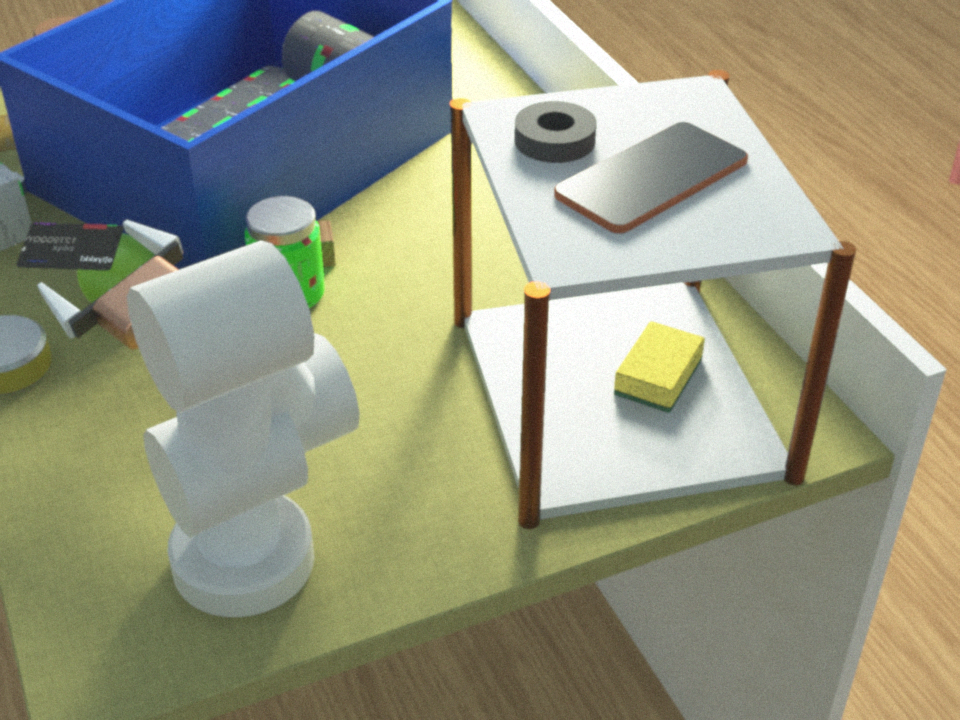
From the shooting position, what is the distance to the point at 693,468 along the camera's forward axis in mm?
1176

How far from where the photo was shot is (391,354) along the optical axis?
1311 mm

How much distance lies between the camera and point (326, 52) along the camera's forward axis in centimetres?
152.5

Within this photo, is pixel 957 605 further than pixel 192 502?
Yes

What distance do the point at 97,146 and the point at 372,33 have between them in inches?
15.43

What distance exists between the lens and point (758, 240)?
1.03 metres

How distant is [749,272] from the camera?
3.338 feet

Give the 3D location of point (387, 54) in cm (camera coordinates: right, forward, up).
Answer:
(-10.1, 146.3, 33.3)

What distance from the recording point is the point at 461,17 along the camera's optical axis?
73.07 inches

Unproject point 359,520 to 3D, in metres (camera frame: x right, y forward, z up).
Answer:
(-0.103, 1.146, -0.137)

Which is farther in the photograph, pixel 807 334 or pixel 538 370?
pixel 807 334

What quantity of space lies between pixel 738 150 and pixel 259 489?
47.8 cm

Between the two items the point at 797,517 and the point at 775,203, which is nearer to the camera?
the point at 775,203

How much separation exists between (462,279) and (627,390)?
0.20m

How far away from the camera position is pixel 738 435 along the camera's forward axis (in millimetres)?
1207

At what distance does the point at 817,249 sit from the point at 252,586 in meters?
0.51

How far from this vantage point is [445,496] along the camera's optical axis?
1167 millimetres

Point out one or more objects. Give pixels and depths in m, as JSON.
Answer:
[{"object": "card", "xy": [70, 246], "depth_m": 1.206}, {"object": "sponge", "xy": [659, 366], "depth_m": 1.236}]
